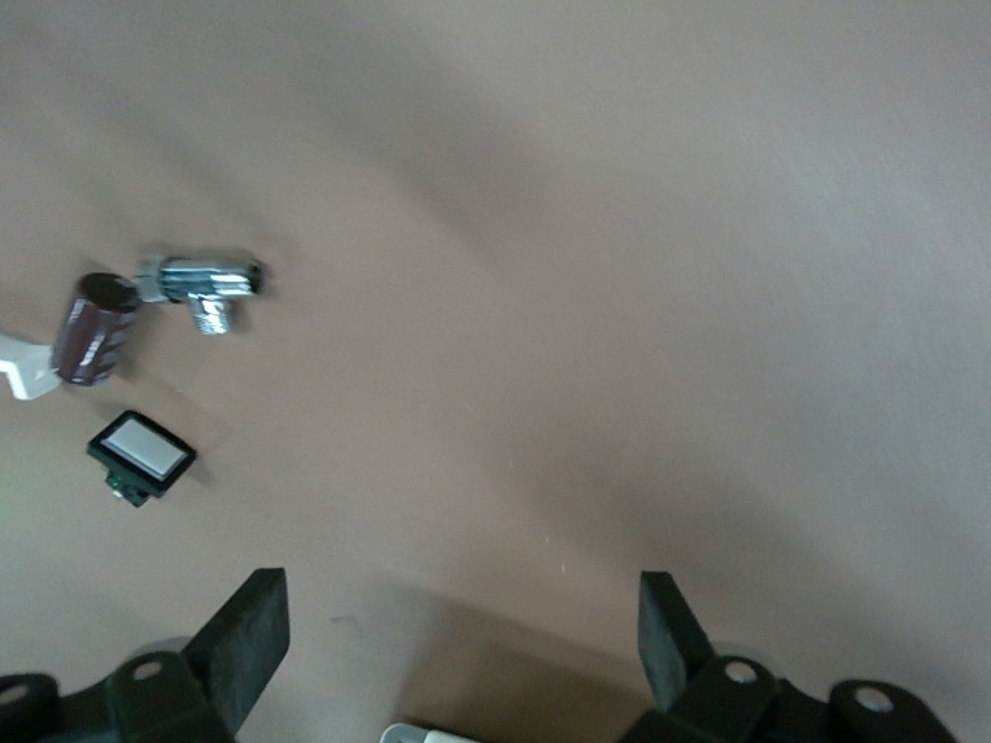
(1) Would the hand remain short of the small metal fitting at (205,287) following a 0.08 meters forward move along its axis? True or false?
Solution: True
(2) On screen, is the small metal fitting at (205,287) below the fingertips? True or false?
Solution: False
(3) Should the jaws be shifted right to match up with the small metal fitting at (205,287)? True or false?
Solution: False
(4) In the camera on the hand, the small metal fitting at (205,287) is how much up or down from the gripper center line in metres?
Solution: 0.095 up
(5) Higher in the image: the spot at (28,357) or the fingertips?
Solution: The spot at (28,357)
